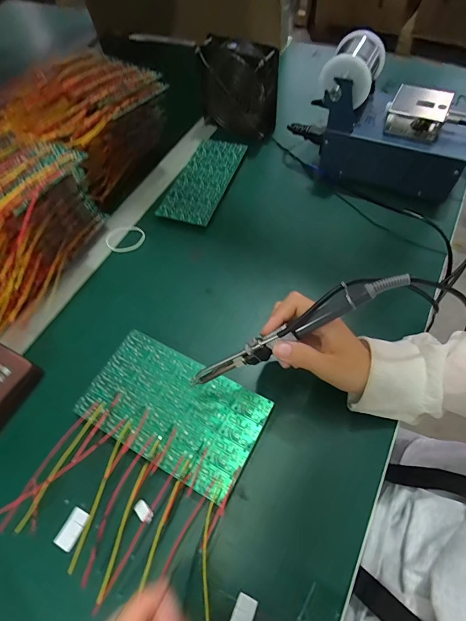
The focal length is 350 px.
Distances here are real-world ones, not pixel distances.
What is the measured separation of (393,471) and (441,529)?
0.256ft

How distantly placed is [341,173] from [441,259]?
0.587ft

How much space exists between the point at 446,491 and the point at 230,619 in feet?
0.81

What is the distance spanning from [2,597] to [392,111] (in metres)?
0.62

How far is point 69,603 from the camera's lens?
279 mm

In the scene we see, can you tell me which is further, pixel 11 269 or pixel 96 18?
pixel 96 18

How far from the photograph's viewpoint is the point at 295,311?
0.30 m

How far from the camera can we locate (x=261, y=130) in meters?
0.54

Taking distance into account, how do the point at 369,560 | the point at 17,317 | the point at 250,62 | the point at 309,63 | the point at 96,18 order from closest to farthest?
the point at 369,560 < the point at 17,317 < the point at 250,62 < the point at 309,63 < the point at 96,18

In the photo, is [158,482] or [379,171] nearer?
[158,482]

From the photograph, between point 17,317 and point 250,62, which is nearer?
point 17,317

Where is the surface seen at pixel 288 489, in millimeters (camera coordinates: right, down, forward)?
(51, 161, 315)

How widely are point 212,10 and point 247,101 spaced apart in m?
0.28

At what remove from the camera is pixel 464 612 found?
25.3 centimetres

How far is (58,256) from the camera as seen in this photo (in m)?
0.43

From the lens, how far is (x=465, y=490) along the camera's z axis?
0.35 meters

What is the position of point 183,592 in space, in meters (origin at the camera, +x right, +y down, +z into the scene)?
(-0.039, 0.227, 0.280)

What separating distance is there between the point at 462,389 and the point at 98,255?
0.44 metres

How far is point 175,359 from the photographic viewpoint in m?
0.37

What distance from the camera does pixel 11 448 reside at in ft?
1.12

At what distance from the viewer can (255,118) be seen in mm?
533

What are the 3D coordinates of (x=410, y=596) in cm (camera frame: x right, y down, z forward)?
(15.6, 25.0, 30.4)

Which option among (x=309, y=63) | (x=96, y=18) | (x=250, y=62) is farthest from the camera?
(x=96, y=18)
